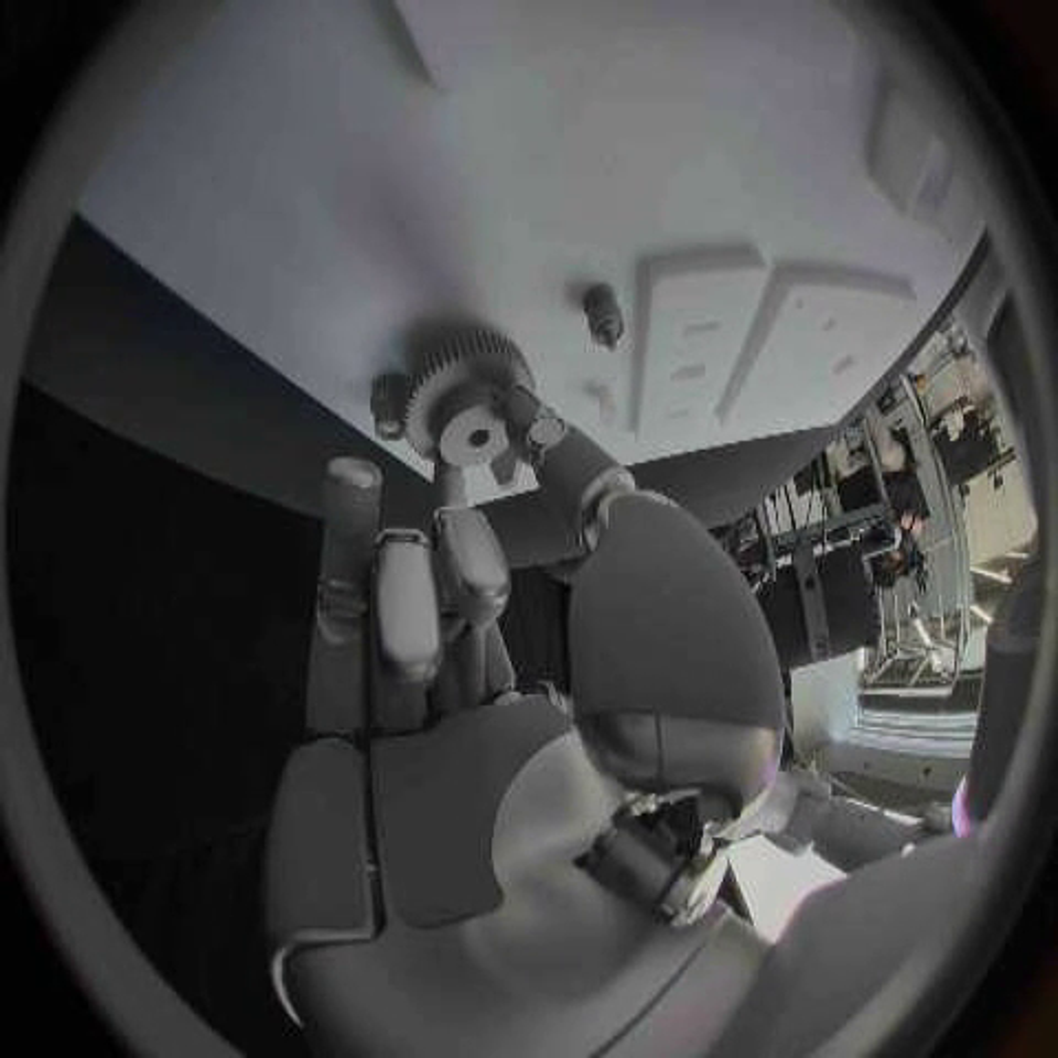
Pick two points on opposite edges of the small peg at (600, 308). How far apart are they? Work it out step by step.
True size ≈ 2.3 cm
Opposite edges: (593, 286), (614, 349)
Size in the image = √((614 - 593)² + (349 - 286)²) = 66 px
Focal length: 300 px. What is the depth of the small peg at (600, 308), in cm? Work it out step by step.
Distance = focal length · true size / size in the image = 300 · 2.3 / 66 = 10.5 cm
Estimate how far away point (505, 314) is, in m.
0.108
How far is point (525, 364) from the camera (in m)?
0.126
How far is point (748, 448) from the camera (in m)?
0.240
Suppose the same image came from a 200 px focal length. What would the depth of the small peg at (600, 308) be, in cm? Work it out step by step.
Distance = focal length · true size / size in the image = 200 · 2.3 / 66 = 7.0 cm
